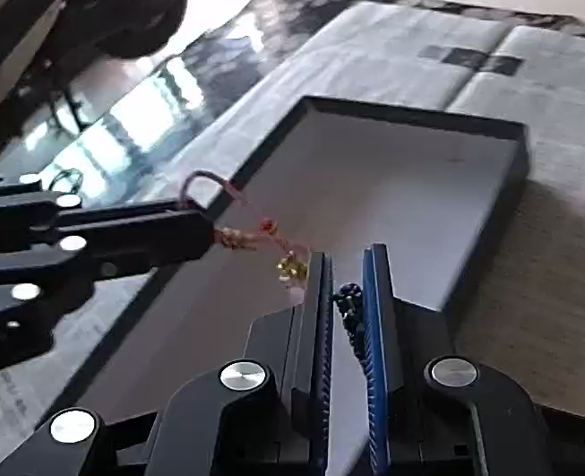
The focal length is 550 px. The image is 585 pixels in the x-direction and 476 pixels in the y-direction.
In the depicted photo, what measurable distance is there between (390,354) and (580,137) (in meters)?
0.298

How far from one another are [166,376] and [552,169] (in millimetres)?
268

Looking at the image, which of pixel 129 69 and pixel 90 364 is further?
pixel 129 69

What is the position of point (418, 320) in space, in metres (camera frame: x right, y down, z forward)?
(0.023, 0.015, 0.098)

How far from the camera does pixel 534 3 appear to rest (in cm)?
116.9

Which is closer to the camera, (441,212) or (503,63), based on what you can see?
(441,212)

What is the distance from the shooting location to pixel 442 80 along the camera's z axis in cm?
40.6

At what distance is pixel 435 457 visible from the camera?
0.234ft

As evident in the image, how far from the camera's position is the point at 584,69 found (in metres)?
0.353

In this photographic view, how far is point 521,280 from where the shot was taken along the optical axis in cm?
27.8

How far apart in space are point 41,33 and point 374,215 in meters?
1.195

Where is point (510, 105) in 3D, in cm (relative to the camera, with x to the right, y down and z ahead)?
(15.4, -9.1, 36.2)

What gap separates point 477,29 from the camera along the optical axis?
0.431 m

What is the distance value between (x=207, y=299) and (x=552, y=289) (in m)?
0.207

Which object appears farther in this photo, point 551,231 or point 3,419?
point 3,419

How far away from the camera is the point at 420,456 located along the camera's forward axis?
2.83 inches

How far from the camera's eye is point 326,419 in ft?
0.268

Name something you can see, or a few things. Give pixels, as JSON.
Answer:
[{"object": "bracelet", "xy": [262, 236]}, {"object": "beads", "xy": [348, 312]}]
